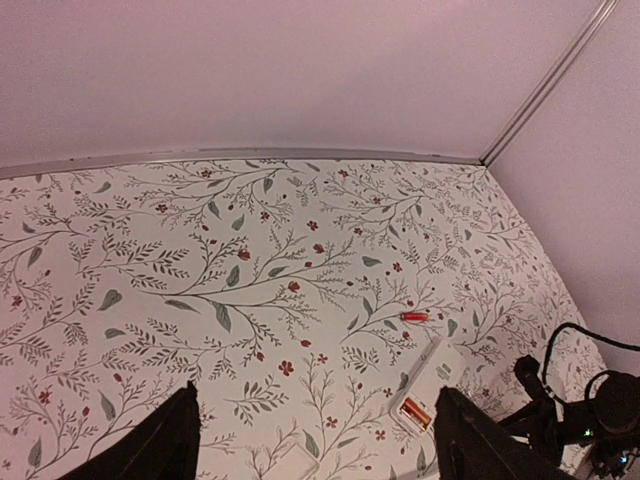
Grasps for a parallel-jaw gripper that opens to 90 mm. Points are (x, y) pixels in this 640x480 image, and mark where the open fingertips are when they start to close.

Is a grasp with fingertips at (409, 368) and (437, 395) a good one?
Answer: Yes

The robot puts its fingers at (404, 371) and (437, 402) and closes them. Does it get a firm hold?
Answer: Yes

